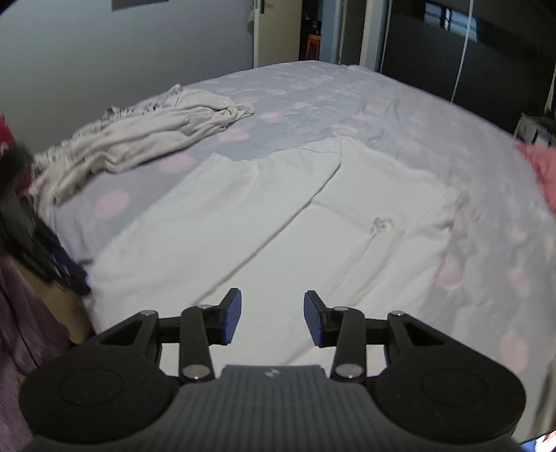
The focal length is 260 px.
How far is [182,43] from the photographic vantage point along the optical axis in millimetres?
1405

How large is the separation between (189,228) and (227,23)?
2.091 metres

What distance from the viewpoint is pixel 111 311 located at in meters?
0.268

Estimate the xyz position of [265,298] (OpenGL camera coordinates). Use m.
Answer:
(-0.010, -0.072, -0.293)

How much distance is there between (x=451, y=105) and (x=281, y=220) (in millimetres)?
1477

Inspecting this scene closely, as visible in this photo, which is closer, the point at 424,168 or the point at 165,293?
the point at 165,293

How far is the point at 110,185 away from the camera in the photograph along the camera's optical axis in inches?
17.33

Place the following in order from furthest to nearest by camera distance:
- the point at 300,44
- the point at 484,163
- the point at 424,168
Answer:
the point at 300,44
the point at 484,163
the point at 424,168

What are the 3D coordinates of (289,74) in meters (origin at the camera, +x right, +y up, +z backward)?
(0.077, 0.786, -1.090)

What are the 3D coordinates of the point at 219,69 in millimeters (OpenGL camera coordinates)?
(-450, 1370, -1793)

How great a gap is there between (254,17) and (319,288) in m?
2.336

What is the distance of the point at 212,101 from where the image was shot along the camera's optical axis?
2.085 feet

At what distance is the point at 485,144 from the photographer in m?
0.759

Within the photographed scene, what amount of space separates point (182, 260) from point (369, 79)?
4.551ft

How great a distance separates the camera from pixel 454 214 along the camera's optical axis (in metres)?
0.418

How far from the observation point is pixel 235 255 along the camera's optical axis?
1.094 ft

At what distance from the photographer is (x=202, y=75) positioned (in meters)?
1.713

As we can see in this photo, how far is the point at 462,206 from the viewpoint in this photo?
0.442 m

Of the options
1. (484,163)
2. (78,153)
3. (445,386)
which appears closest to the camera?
(445,386)

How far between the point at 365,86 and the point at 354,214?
3.226ft

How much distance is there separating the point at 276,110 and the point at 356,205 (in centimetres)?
44.3

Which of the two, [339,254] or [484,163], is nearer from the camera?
[339,254]

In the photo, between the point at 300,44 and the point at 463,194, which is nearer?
the point at 463,194
